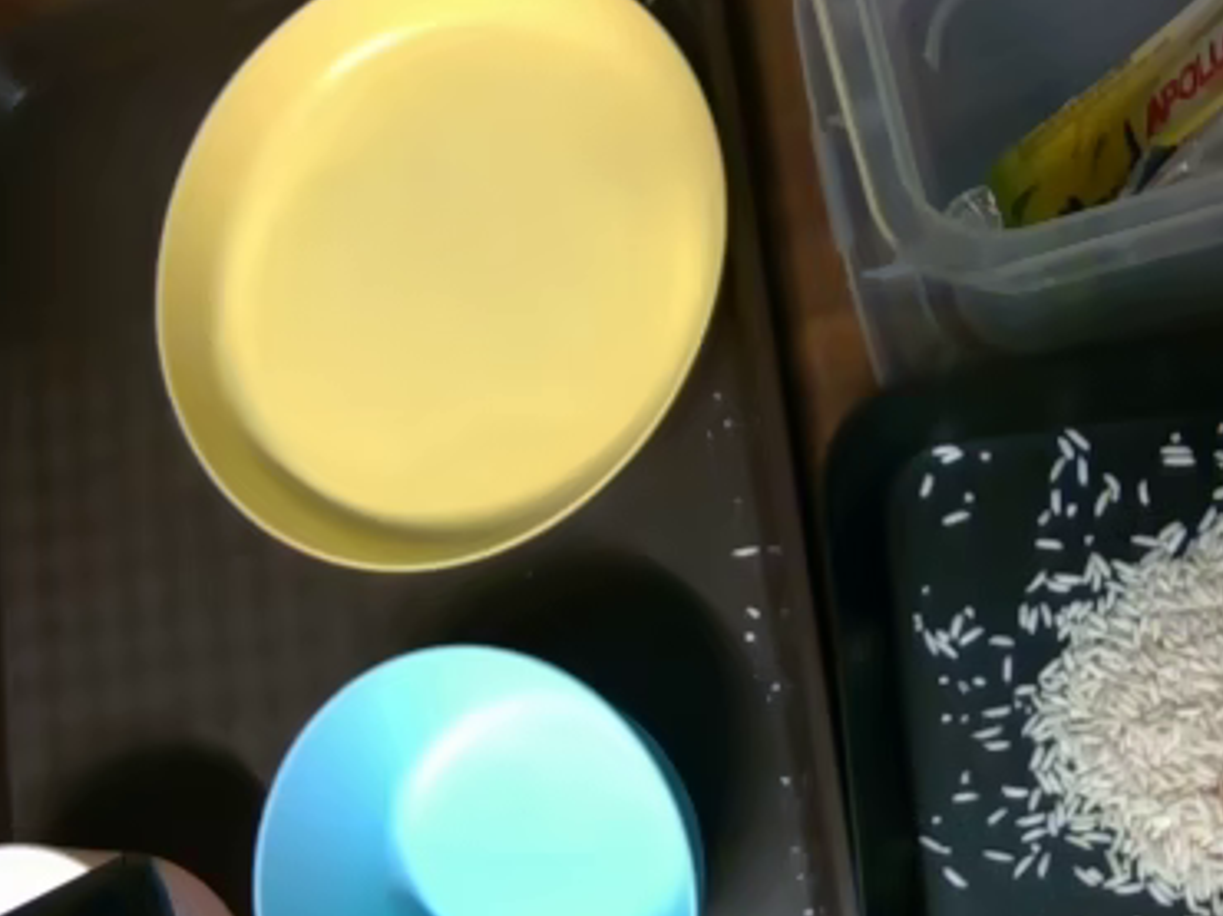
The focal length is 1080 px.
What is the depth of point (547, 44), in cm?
31.8
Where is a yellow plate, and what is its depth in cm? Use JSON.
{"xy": [441, 256], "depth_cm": 32.5}
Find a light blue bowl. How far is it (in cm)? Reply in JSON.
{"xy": [477, 871], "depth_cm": 30.4}
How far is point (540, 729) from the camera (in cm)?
30.0
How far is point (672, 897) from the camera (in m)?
0.284
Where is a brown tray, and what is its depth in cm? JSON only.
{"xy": [153, 639], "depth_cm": 34.6}
